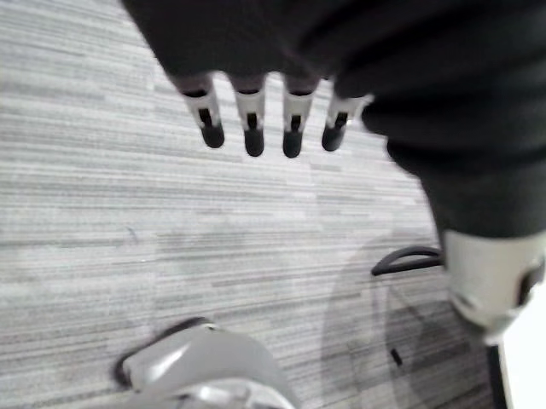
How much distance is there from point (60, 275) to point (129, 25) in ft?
1.962

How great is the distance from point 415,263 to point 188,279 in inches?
23.43

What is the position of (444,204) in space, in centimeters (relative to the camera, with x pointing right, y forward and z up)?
(6.7, 10.7, 0.3)

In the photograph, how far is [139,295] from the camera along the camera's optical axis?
0.462m

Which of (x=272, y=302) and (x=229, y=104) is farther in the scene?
(x=229, y=104)

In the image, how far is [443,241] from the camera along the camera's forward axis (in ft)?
0.416

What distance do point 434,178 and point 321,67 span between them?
0.061 m

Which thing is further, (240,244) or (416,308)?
(416,308)

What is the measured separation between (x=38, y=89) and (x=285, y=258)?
60.8 cm

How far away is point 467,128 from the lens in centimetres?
7.8

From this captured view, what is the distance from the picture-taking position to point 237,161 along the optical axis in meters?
0.635

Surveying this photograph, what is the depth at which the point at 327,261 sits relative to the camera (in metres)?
0.651

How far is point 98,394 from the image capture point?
39.8cm

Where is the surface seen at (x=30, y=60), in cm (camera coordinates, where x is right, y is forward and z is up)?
(-50.3, 51.1, 30.7)

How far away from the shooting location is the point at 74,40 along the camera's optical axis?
562 mm

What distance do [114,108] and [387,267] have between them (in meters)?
0.754

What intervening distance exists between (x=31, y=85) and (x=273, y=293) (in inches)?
25.09

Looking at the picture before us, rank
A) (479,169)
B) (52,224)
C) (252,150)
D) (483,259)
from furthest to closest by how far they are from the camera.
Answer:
(52,224), (252,150), (483,259), (479,169)

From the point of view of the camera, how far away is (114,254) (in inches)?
18.36

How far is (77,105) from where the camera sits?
0.523 meters

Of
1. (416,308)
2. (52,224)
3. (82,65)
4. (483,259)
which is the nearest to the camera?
(483,259)

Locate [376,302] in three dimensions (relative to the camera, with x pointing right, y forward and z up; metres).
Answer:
(0.251, 0.673, -0.234)

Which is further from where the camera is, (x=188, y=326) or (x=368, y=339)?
(x=368, y=339)
